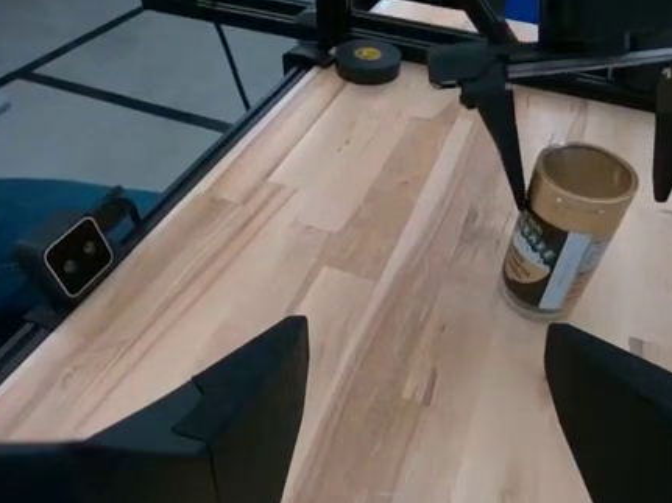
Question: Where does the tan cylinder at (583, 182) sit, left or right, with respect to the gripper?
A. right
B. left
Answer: A

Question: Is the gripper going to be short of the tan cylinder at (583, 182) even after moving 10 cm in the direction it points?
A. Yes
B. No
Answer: A

